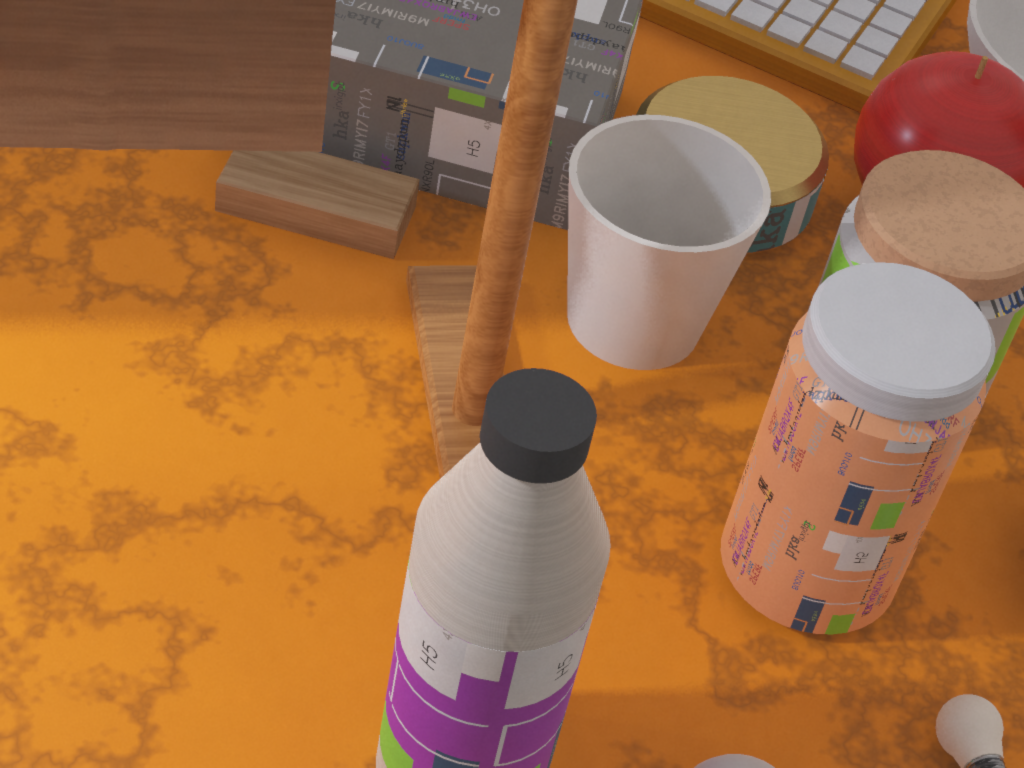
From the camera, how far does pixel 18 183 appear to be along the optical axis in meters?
0.82

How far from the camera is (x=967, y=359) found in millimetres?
637

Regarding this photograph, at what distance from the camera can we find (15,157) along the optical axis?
83.1 cm

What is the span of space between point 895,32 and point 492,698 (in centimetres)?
48.8

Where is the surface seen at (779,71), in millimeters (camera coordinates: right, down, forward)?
(126, -147, 937)

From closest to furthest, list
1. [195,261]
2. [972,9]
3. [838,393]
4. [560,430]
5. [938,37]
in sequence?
[560,430] → [838,393] → [195,261] → [972,9] → [938,37]

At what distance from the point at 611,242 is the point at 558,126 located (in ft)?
0.28

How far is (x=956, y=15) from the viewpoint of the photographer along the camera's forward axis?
997 millimetres

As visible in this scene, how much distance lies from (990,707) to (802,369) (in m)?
0.14

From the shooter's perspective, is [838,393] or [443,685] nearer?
[443,685]

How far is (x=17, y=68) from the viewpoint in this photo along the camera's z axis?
0.62m

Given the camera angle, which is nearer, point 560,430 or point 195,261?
point 560,430

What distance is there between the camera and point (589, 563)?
0.56 metres

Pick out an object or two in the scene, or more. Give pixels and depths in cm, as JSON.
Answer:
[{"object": "block", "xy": [319, 197], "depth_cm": 81.4}, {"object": "bottle", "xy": [499, 587], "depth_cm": 54.9}]

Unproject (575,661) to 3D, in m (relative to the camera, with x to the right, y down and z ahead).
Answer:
(0.019, 0.082, 0.591)

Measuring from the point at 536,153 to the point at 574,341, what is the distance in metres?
0.16

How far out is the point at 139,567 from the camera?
0.70 meters

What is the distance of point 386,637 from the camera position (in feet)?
2.27
